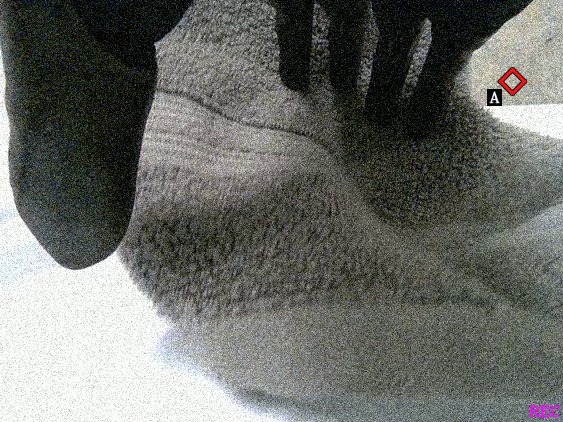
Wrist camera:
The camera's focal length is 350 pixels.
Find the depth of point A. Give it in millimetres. About 603 mm from the camera.
